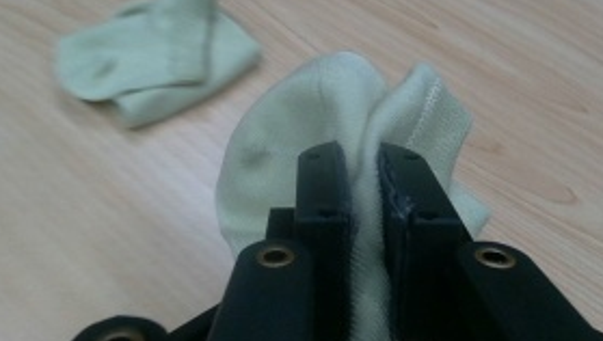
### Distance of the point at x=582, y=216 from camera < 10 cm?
Nope.

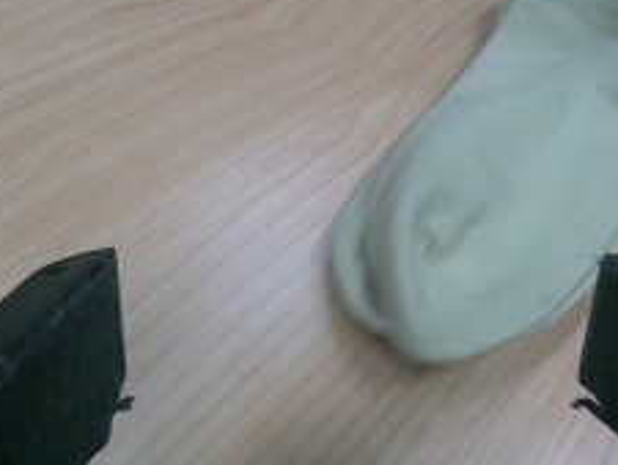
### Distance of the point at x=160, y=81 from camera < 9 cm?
Nope.

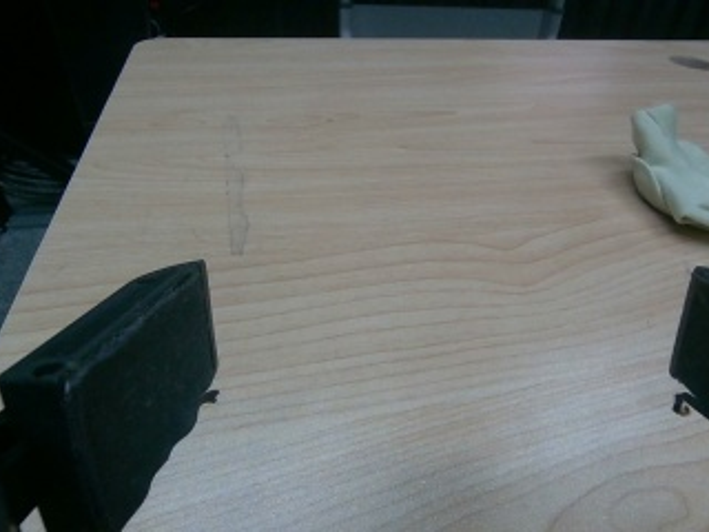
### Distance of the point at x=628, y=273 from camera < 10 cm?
Nope.

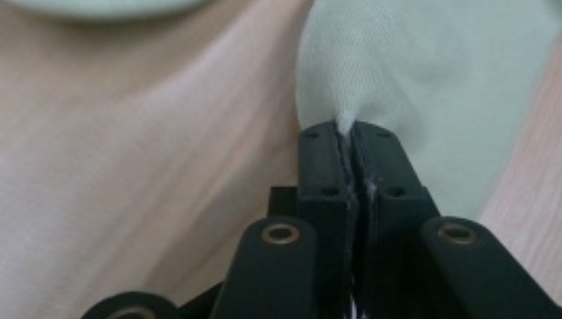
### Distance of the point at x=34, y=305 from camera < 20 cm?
Yep.

